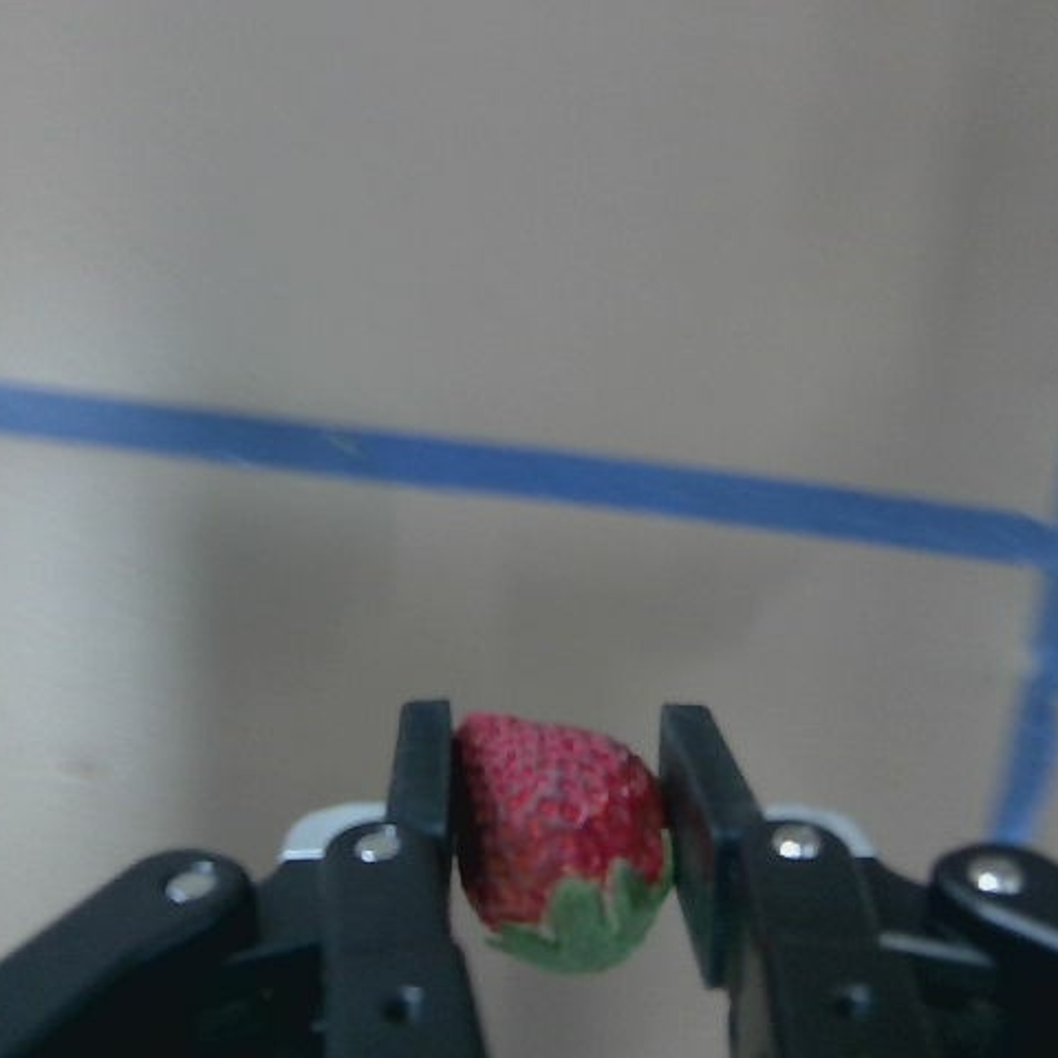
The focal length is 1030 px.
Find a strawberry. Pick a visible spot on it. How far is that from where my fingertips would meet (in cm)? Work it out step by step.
Where the fingertips would meet: at (559, 775), depth: about 15.9 cm
Strawberry: at (563, 838), depth: about 12.7 cm
Ahead = object depth - fingertip depth = 12.7 - 15.9 = -3.2 cm
Right of the fingertips: about -0.2 cm
Down from the fingertips: about 0.0 cm
Total distance = sqrt(ahead^2 + right^2 + down^2) = sqrt((-3.2)^2 + (-0.2)^2 + 0.0^2) = 3.2 cm
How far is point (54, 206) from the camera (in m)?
0.198
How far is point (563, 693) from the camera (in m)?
0.211
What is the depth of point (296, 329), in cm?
20.0
